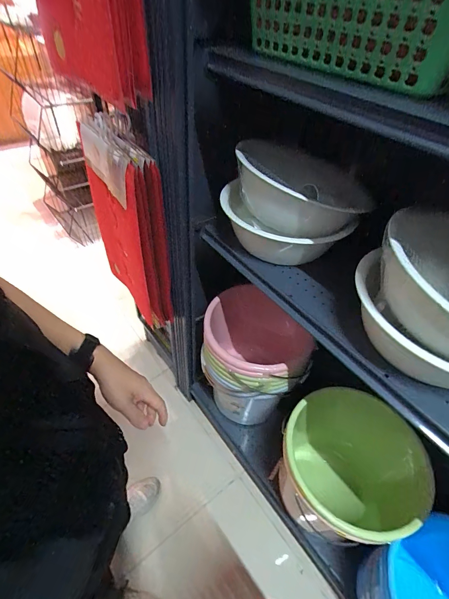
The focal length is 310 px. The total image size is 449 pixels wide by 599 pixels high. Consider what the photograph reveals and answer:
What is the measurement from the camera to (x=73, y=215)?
203.3cm

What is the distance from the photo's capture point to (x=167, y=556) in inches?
41.61

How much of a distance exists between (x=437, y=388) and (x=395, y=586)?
0.79 meters

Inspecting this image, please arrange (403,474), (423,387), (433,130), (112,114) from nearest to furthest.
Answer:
(433,130) → (423,387) → (112,114) → (403,474)

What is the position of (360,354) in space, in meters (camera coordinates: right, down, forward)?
(0.250, 0.102, 0.577)

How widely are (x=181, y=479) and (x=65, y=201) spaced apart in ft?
5.75

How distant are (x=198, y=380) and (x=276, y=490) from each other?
1.640ft

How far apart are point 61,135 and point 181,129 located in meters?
1.21

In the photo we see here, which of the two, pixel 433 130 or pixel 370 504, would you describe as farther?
pixel 370 504

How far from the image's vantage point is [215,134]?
61.4 centimetres

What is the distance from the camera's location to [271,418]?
1214 millimetres

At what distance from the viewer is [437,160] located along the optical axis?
399 mm

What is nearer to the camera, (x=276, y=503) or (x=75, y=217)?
(x=276, y=503)

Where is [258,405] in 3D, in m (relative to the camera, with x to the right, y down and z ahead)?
(0.134, 0.417, 1.236)

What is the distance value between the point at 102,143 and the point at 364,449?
3.737 feet

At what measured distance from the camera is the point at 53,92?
4.427 feet

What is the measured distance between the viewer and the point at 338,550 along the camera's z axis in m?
0.96

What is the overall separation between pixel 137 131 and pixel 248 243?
1.310 feet

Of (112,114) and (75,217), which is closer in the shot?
(112,114)

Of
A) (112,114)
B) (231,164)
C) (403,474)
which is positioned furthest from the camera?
(403,474)

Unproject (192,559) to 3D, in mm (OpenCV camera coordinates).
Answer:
(-109, 882, 1063)

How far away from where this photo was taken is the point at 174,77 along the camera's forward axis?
0.57 meters

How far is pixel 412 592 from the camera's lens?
2.868 ft
